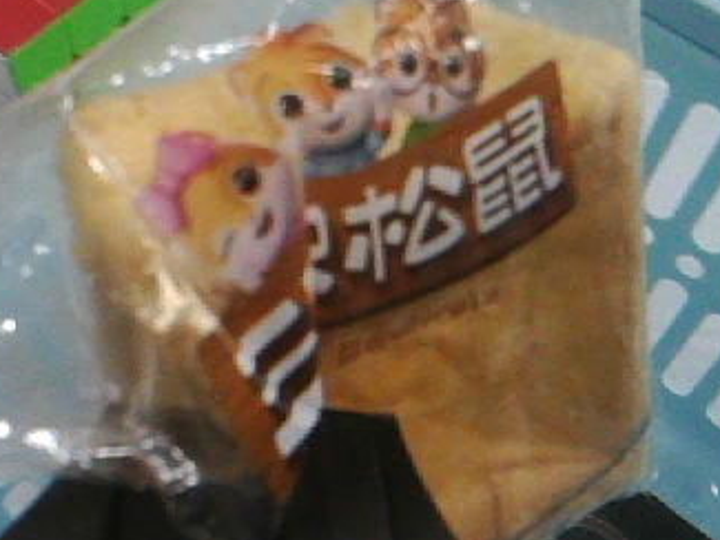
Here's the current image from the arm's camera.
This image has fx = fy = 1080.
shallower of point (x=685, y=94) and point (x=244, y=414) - Point (x=244, y=414).
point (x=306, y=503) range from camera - 9.5 centimeters.
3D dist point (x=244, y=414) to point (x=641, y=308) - 7.0 centimeters.
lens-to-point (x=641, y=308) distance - 14.9 centimeters.
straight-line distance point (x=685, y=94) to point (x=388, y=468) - 24.7 centimeters.
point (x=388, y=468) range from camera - 10.3 centimeters.
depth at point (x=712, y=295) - 37.0 centimeters.
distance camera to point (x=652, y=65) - 32.4 centimeters.
